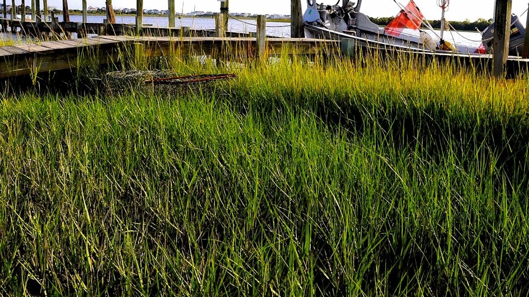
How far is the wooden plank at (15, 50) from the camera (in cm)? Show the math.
Endpoints: (0, 48), (28, 52)
Actual size ≈ 31.4 cm
Size in pixels = sqrt((28 - 0)^2 + (52 - 48)^2) = 28 px
Focal length ≈ 490 px
Depth = focal length * actual size / size in pixels = 490 * 31.4 / 28 = 549.5 cm
